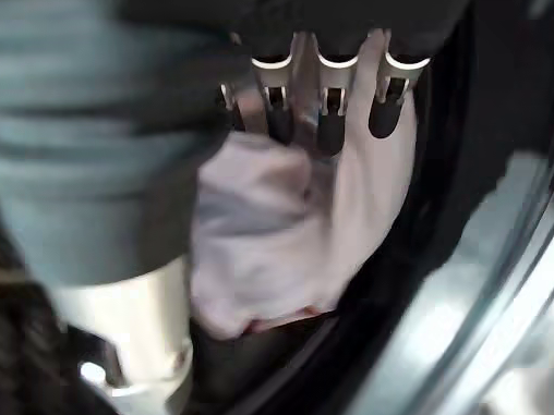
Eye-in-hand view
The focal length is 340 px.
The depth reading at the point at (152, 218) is 7.7 centimetres.
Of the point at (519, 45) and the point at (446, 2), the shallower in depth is the point at (446, 2).
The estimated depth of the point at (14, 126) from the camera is 6.1 centimetres.
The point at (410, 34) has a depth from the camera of 7.6 centimetres.
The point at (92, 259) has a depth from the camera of 7.8 centimetres.
